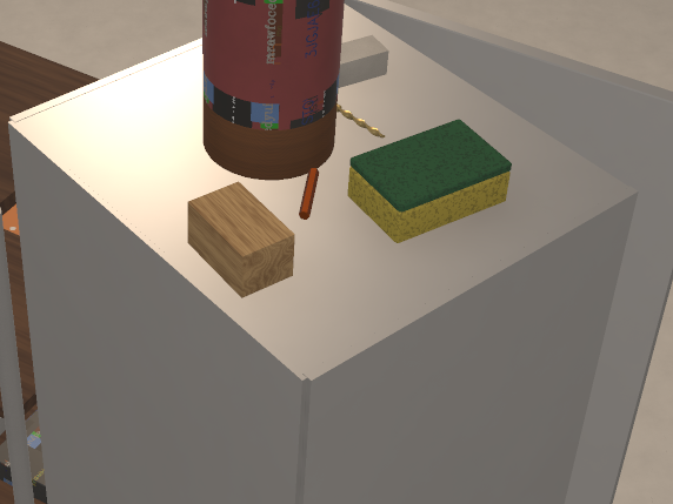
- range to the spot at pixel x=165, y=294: 938 millimetres
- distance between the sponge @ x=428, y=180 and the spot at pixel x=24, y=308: 600 millimetres
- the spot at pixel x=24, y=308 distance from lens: 1420 millimetres
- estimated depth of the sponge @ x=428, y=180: 941 millimetres
